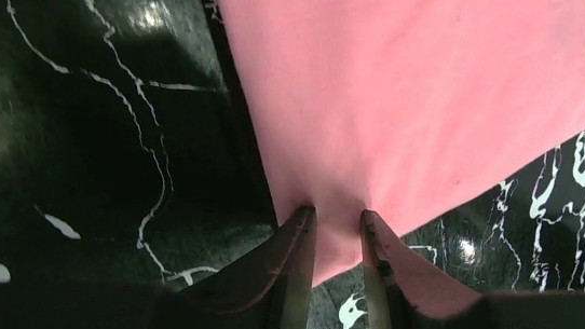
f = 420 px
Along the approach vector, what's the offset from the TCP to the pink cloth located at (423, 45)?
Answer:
~45 mm.
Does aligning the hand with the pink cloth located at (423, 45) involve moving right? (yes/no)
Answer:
Yes.
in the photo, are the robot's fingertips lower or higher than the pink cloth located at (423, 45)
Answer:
Lower.
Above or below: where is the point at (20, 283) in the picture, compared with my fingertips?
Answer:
Below.
